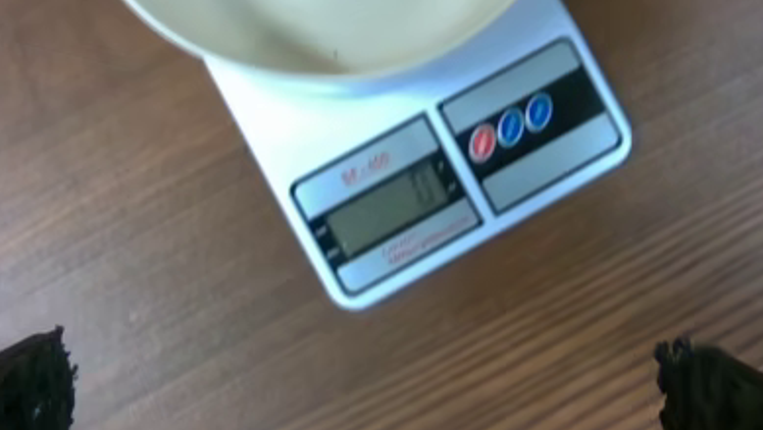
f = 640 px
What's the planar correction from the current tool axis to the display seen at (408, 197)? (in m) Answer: 0.012 metres to the right, 0.069 metres down.
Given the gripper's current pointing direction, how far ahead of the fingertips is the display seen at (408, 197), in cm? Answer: 16.8 centimetres.
